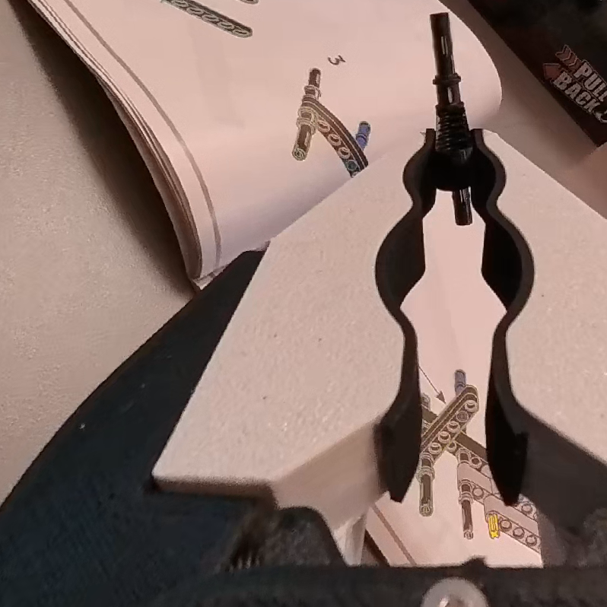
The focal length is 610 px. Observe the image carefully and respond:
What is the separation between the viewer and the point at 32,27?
0.19 metres

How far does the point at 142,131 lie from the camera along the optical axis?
0.507 feet

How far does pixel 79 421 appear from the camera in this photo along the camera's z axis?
8.1cm

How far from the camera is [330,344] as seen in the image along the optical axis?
3.24 inches

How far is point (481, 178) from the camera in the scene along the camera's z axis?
0.12m

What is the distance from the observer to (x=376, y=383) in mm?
77

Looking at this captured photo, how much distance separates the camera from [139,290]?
0.577ft

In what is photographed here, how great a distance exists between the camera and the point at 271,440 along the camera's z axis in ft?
0.24

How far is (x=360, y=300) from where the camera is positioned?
0.09 meters
